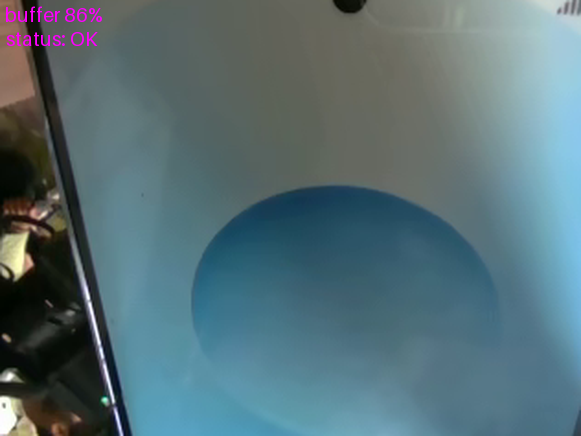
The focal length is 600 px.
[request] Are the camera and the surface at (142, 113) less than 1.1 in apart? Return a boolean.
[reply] False
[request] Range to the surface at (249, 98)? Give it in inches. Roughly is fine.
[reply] 3
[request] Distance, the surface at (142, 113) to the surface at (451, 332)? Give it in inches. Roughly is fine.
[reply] 2
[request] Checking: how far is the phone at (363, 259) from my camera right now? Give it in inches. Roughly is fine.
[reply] 3
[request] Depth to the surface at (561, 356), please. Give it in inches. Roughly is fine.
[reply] 3
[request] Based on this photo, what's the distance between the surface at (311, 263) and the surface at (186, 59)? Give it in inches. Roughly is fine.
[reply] 1
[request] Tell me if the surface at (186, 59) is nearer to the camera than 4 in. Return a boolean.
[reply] True
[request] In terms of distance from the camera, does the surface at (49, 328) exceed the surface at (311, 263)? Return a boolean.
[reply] True
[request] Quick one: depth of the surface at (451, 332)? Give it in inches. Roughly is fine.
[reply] 3
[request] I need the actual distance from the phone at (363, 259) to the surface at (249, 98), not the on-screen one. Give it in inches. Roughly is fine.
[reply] 1
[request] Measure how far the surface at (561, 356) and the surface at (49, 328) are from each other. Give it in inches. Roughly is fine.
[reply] 18
